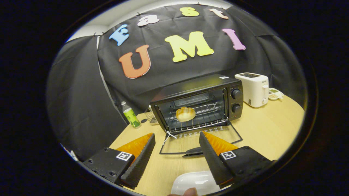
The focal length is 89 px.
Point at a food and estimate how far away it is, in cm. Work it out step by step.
Location: (185, 113)
Edges: (175, 114), (195, 114)
Size in the image = 195 - 175 = 20 px
Actual size ≈ 7.3 cm
Depth = focal length * actual size / size in the image = 89 * 7.3 / 20 = 32.5 cm
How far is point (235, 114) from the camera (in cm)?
28.5
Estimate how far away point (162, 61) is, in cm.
62.5
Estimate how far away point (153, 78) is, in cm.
67.0
